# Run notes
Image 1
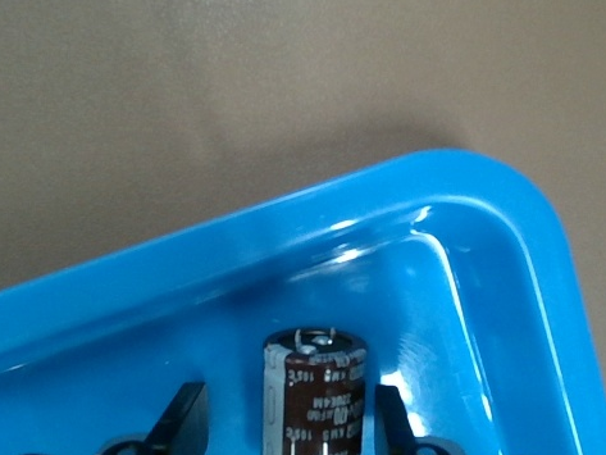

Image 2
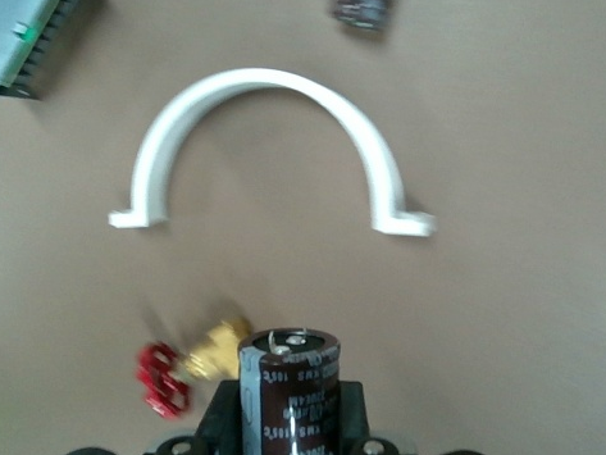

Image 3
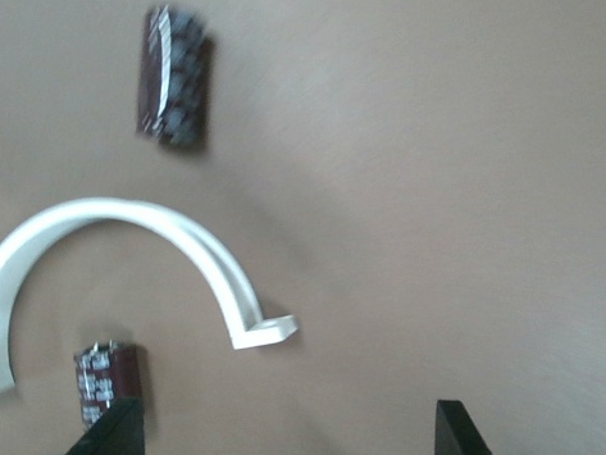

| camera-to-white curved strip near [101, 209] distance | 26.0 cm |
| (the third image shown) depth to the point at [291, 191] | 26.1 cm |
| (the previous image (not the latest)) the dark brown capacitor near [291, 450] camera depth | 13.5 cm |
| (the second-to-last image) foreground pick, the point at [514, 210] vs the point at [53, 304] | the point at [514, 210] |
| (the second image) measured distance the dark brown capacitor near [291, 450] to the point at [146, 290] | 24.2 cm |
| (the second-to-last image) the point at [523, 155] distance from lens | 26.6 cm |
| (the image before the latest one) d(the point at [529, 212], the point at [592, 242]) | 3.7 cm |
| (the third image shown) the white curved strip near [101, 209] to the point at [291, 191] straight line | 9.9 cm |
